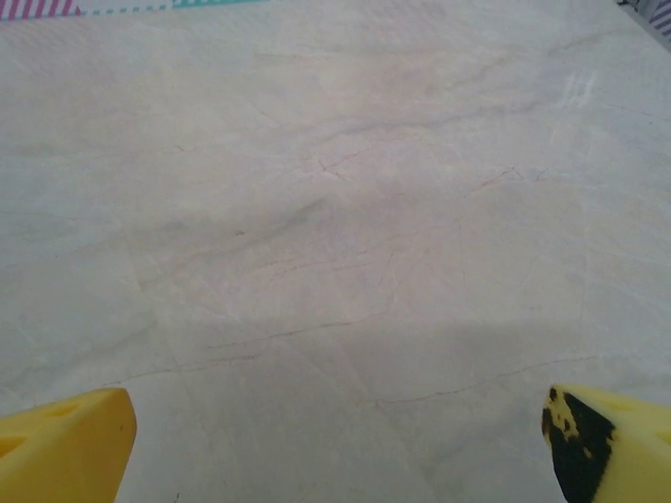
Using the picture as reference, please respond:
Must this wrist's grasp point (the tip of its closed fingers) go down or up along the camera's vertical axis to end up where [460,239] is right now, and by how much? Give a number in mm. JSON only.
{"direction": "up", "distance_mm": 41}

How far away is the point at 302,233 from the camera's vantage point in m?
0.198

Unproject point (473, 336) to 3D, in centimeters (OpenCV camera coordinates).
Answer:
(5.6, 3.3, 16.2)

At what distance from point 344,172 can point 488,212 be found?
76 millimetres

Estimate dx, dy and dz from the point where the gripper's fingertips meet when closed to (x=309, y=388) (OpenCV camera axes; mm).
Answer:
(-9, 15, 60)

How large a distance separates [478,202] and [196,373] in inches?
5.95

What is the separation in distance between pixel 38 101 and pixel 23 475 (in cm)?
29.8

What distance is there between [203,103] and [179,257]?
124 mm

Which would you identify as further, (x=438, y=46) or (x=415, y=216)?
(x=438, y=46)

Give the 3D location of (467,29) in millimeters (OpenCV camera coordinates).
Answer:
(103, -168, 307)

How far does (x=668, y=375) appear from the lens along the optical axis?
0.150 metres

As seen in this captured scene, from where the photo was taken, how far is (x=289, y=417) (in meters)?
0.147

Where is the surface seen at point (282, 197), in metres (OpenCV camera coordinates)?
(-0.025, -0.029, 0.212)

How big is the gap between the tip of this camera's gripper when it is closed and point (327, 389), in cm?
6.2

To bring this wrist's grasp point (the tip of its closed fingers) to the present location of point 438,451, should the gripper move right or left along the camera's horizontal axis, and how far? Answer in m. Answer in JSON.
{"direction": "right", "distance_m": 0.035}

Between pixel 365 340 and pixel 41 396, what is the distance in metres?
0.126

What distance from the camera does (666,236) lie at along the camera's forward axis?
18.6 cm

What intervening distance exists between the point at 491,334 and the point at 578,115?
0.161 m

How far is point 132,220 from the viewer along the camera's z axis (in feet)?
0.680

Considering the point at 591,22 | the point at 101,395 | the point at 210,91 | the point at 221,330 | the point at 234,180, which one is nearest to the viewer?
the point at 101,395

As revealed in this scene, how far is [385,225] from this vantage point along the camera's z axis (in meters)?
0.198

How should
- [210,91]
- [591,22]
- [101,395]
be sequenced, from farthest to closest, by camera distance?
[591,22]
[210,91]
[101,395]

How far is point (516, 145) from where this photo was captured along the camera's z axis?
0.228m

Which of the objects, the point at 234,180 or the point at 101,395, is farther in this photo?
the point at 234,180

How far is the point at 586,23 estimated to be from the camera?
0.305 metres

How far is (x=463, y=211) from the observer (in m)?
0.201

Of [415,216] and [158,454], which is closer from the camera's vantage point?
[158,454]
